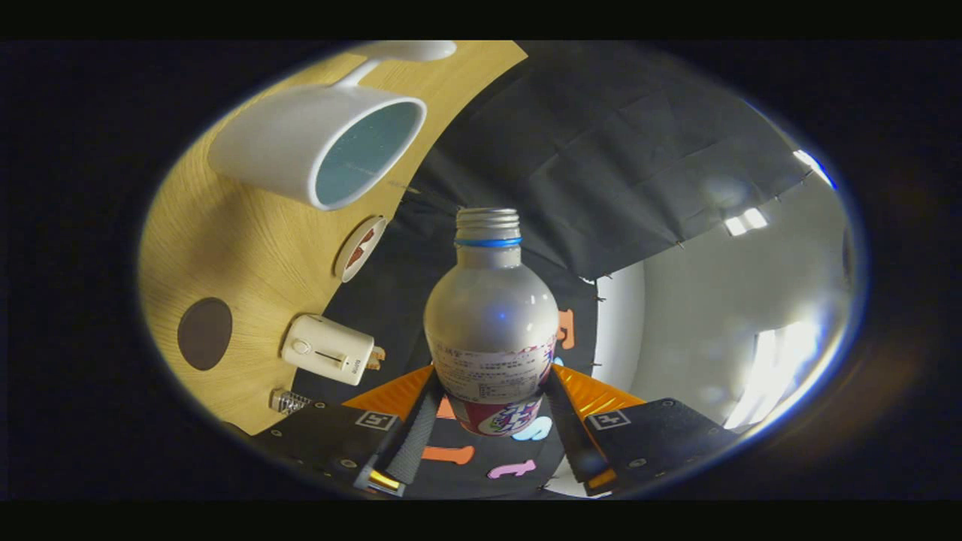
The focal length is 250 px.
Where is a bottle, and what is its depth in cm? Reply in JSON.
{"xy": [492, 306], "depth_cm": 9.4}
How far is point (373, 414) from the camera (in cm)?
7.3
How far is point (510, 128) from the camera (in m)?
0.654
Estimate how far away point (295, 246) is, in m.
0.225
